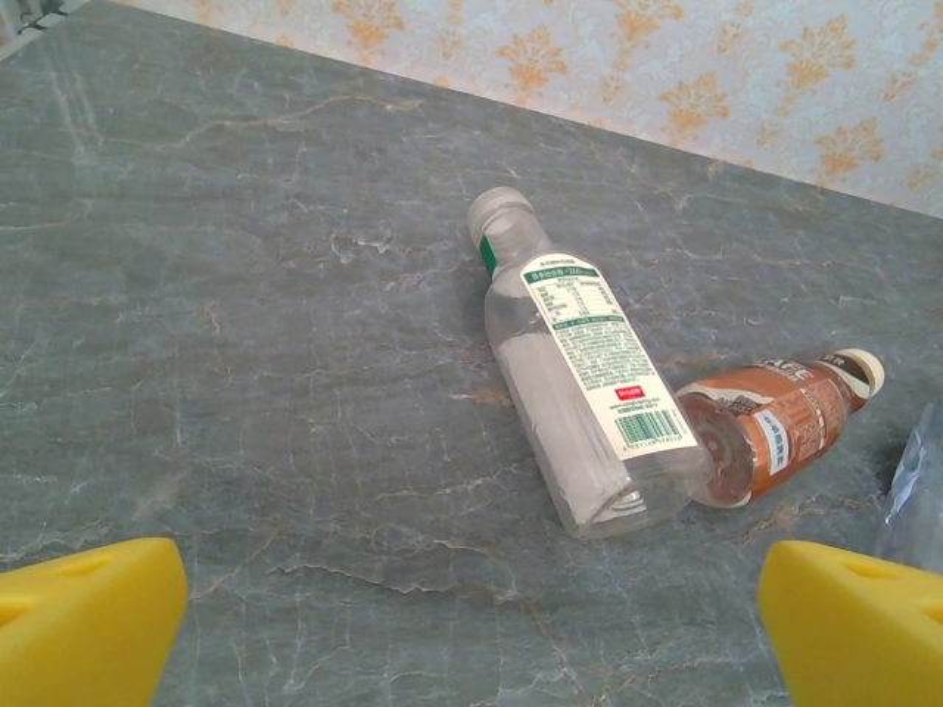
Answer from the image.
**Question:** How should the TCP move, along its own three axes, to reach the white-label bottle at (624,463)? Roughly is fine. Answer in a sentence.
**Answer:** Go 6 cm to the right, 6 cm down and 11 cm forward.

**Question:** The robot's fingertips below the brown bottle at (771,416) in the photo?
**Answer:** Yes.

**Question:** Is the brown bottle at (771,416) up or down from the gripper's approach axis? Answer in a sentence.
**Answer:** To aim directly at the brown bottle at (771,416), the end effector must shift, in its own frame, down.

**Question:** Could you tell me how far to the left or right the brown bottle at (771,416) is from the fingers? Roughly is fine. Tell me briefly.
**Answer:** Should be 13 cm to the right.

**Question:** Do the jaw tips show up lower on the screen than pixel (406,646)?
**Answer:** No.

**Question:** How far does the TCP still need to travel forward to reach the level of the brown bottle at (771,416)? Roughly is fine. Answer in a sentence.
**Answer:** It's 15 cm.

